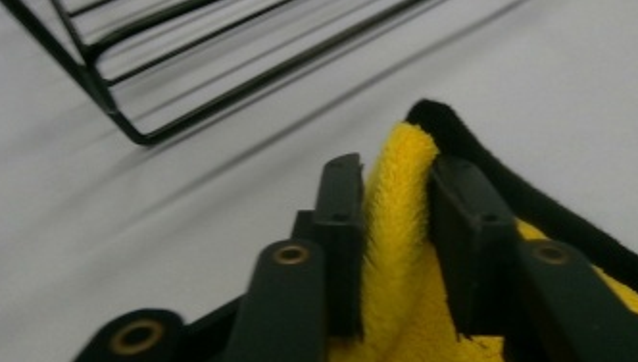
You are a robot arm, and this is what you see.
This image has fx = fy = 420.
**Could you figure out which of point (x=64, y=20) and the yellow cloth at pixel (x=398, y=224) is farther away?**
point (x=64, y=20)

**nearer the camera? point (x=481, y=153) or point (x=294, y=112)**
point (x=481, y=153)

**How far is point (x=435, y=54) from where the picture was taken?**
169 mm

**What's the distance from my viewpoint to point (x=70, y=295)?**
135 mm

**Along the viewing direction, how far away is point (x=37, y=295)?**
136 mm

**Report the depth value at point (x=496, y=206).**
76 mm

